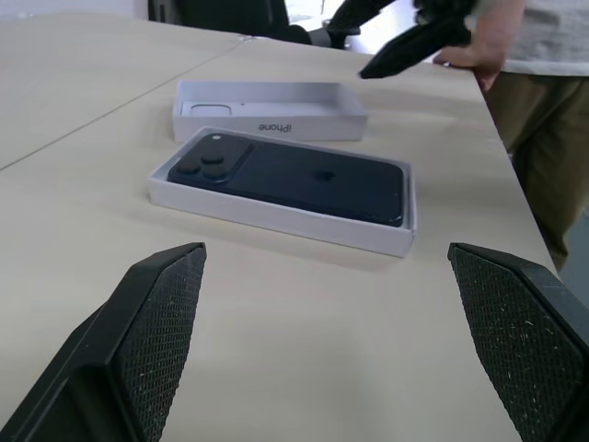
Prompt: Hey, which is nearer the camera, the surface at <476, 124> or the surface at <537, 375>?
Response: The surface at <537, 375>.

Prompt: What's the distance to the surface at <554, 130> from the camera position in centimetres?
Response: Around 85.4 cm.

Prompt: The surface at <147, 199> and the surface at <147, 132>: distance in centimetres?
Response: Around 11.1 cm.

